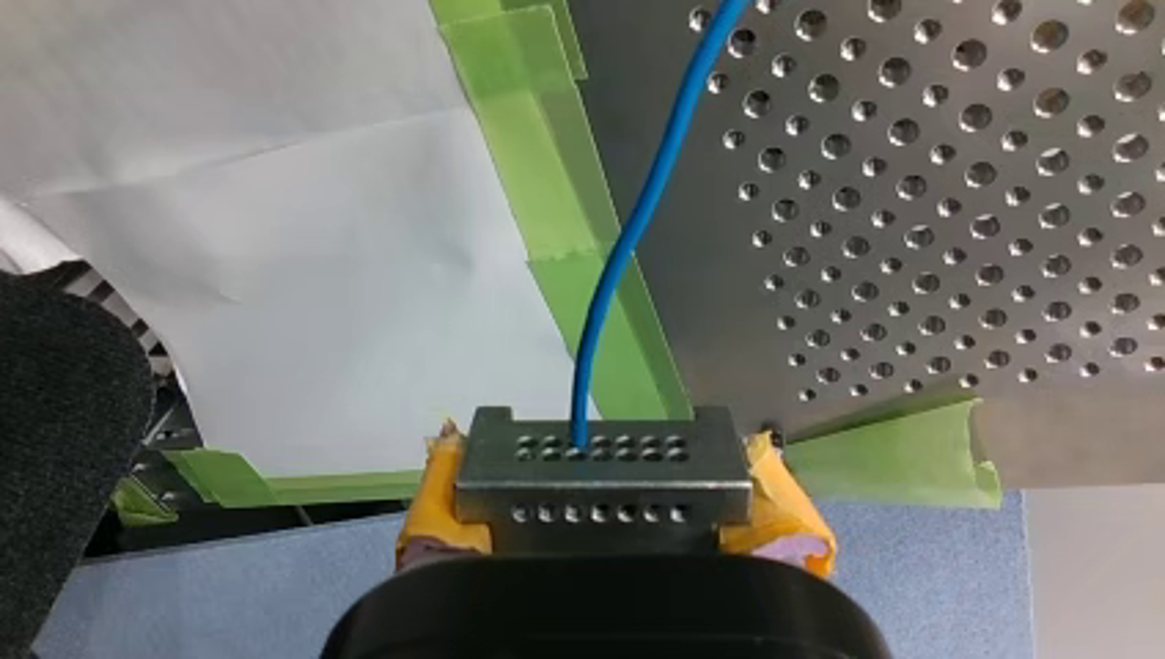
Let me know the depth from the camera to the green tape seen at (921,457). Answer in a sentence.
I'd estimate 34.0 cm.
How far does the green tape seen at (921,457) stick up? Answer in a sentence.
It stands 1.7 cm high.
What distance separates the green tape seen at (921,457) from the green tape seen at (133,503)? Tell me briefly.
About 49.3 cm apart.
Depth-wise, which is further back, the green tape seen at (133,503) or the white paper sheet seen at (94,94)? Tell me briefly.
The green tape.
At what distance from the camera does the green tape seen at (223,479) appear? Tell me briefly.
Around 52.1 cm.
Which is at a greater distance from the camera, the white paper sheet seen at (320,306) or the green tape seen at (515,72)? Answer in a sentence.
The white paper sheet is the more distant one.
